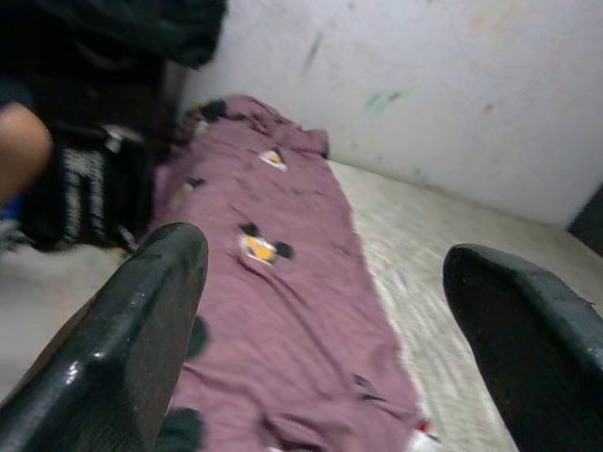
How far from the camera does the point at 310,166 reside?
1263mm

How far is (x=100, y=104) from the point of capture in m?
0.988

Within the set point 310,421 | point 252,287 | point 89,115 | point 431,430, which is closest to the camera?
point 310,421

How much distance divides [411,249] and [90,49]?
3.134 feet

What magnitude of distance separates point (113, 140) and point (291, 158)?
52.4 centimetres

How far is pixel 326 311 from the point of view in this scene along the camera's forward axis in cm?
69.0

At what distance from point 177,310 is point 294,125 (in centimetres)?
139.8

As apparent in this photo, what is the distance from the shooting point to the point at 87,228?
1142 millimetres

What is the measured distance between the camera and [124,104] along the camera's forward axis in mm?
1002

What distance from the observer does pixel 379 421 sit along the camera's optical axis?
498 millimetres

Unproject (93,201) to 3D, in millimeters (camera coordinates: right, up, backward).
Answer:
(-617, 68, -1116)

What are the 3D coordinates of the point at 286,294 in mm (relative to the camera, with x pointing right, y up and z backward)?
(-33, -127, -696)

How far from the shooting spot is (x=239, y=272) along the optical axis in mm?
710

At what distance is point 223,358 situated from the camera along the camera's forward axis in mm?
531

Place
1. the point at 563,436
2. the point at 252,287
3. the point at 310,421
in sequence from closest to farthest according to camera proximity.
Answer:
1. the point at 563,436
2. the point at 310,421
3. the point at 252,287

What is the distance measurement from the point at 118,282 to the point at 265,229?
798mm

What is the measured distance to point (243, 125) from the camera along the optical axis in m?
1.299

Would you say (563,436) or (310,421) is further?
(310,421)

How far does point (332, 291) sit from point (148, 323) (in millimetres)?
694

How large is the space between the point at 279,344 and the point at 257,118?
939mm

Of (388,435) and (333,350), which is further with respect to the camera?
(333,350)

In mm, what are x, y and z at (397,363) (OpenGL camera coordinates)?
(150, -228, -624)

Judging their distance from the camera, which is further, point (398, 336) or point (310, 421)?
point (398, 336)
